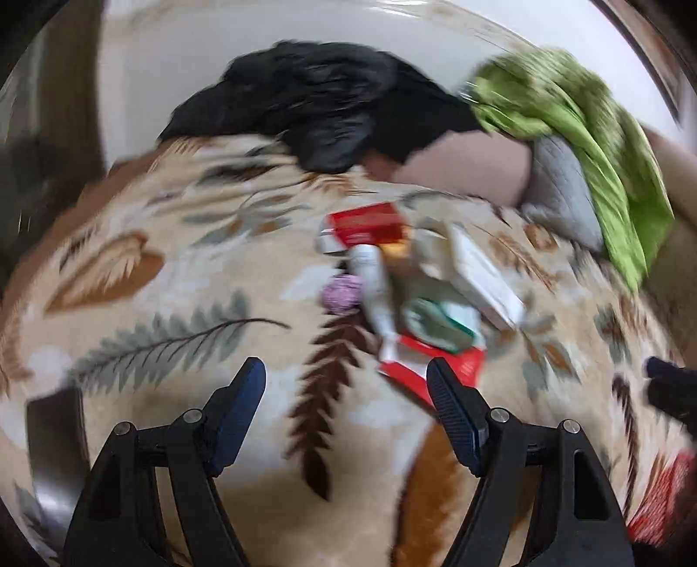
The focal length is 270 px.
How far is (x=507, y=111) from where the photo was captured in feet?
1.656

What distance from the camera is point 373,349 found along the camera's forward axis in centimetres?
20.8

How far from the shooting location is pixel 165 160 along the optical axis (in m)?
0.390

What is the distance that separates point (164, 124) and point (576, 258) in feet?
4.073

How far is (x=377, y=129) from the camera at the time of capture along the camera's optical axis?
19.29 inches

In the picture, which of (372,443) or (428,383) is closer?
(428,383)

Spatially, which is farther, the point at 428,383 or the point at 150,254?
the point at 150,254

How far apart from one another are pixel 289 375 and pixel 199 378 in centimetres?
6.5

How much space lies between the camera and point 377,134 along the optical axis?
495 millimetres

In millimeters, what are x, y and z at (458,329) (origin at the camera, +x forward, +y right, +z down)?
(177, 79, 28)

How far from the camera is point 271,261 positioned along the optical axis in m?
0.233

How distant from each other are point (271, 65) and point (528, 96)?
24.95 inches

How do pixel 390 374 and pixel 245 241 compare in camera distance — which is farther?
pixel 245 241

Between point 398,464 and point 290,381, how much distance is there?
0.091 meters

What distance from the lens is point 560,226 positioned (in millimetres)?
483

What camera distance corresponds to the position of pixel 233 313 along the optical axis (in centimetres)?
19.6

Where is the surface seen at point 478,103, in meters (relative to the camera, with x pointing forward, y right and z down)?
(0.519, 0.347, -0.495)

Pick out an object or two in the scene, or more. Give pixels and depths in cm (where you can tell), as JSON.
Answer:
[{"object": "pinkish-brown backrest", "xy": [461, 169], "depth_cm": 54.8}, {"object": "draped green quilt", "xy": [610, 143]}, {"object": "black garment", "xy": [322, 113], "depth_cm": 42.2}, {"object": "cream leaf-patterned blanket", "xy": [184, 306], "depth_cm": 20.0}, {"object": "grey cushion", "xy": [561, 191], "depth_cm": 46.5}]
